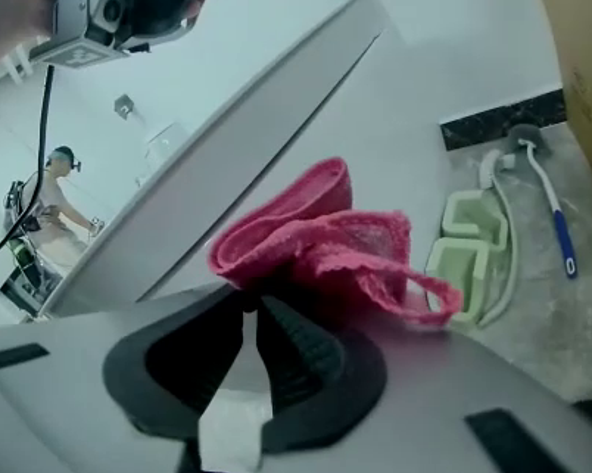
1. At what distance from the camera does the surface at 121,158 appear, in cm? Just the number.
182.7
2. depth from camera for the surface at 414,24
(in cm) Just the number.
35.0
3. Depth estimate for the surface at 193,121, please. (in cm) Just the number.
99.4
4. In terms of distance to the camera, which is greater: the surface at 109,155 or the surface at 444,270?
surface at 109,155
